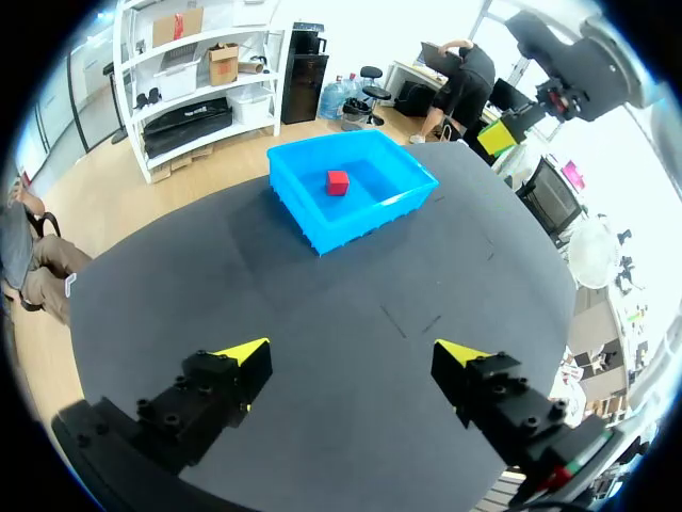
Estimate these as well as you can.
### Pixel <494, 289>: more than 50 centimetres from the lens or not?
No.

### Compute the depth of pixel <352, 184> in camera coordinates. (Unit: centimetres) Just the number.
37.8

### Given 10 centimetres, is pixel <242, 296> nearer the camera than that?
No.

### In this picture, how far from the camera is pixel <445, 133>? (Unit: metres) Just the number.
1.340

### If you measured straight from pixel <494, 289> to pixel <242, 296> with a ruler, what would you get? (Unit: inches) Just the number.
16.1

